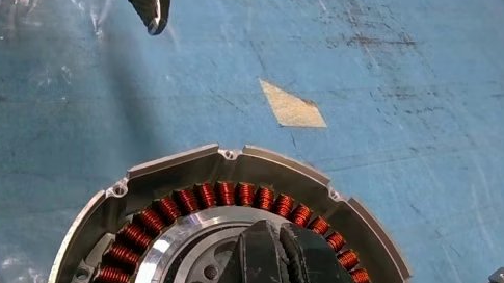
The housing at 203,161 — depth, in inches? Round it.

Maybe 5 inches.

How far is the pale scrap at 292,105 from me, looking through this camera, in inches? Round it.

It's roughly 7 inches from the lens.

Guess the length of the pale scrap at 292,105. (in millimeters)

I'd put the pale scrap at 292,105 at 29 millimeters.

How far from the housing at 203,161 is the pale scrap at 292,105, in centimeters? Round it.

About 8 centimeters.

